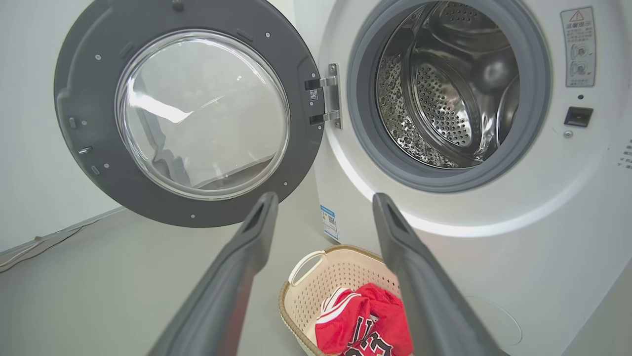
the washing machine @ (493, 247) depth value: 0.391 meters
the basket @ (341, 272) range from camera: 0.615 meters
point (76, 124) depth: 0.357 meters
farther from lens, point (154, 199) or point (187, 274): Point (187, 274)
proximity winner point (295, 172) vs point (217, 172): Point (217, 172)
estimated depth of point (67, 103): 0.341 meters
